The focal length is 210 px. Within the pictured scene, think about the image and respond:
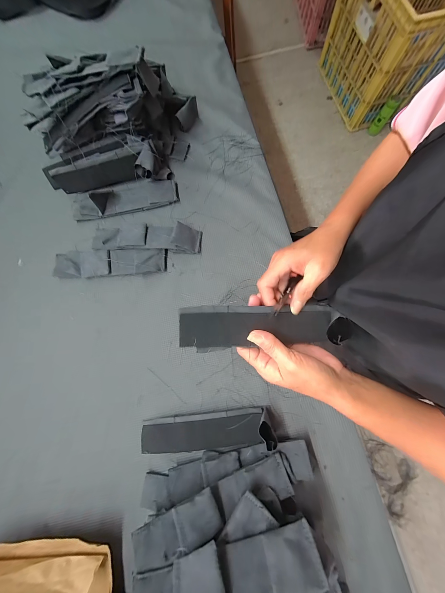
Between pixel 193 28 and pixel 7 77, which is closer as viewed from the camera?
pixel 193 28

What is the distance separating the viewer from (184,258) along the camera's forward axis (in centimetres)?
38.2

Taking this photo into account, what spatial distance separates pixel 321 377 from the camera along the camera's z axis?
205mm

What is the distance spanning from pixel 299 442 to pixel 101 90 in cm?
63.1

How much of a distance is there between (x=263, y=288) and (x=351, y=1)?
175.3 cm

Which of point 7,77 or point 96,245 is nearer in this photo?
point 96,245

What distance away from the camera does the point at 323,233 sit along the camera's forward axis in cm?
24.2

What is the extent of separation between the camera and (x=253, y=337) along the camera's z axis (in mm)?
229

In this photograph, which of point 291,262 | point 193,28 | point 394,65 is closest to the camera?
point 291,262

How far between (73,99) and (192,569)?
2.108ft

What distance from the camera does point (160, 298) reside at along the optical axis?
14.49 inches

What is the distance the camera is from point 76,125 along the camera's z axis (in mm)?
345

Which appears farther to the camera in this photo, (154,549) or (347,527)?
(347,527)

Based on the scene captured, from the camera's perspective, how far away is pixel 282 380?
0.216m

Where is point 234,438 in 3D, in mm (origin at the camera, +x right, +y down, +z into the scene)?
(17, 205, 305)

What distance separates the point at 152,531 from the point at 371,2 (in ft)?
6.560

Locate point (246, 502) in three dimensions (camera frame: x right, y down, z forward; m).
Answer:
(0.028, 0.242, 0.248)

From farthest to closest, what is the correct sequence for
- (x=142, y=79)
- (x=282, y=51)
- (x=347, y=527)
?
(x=282, y=51) > (x=142, y=79) > (x=347, y=527)

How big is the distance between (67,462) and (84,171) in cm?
49.2

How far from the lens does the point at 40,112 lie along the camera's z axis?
0.336 m

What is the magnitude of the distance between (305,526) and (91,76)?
0.666m

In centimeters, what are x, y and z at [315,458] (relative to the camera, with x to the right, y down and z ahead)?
(13.8, 23.9, 31.0)

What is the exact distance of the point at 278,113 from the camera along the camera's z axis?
142.5cm
